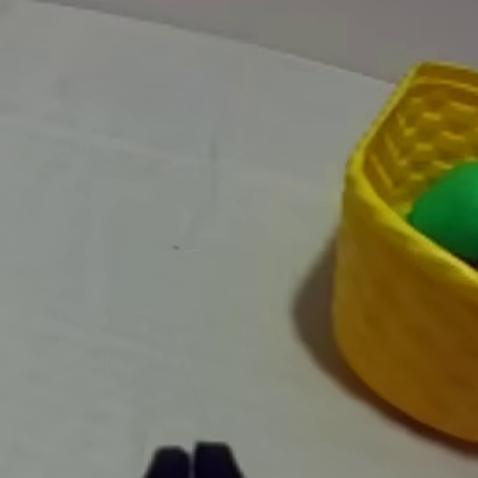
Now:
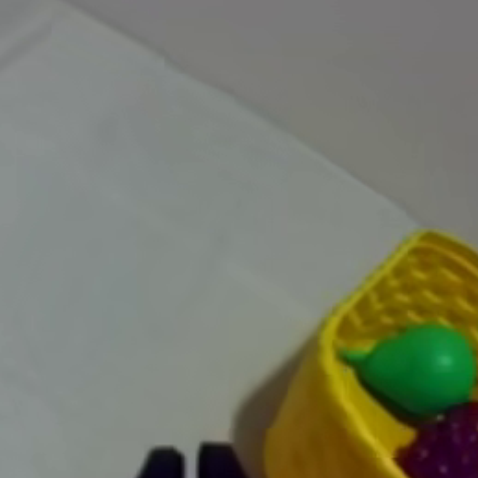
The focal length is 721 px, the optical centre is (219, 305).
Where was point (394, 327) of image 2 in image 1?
[425, 181]
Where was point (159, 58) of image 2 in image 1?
[104, 16]
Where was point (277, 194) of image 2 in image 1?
[264, 100]
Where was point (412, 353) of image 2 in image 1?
[452, 198]
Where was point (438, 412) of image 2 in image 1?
out of view
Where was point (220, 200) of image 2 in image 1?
[207, 118]
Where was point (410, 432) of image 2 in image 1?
out of view
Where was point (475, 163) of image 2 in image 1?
[449, 15]
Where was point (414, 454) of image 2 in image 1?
out of view
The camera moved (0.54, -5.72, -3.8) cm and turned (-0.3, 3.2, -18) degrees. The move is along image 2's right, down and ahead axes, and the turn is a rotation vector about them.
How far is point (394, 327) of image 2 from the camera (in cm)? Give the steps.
Match in image 1: (425, 181)
Lens distortion: too large to triangulate
Depth by eye ≈ 49.9 cm
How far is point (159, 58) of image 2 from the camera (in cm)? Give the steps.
Match in image 1: (104, 16)
Lens distortion: too large to triangulate
Depth by eye ≈ 62.4 cm
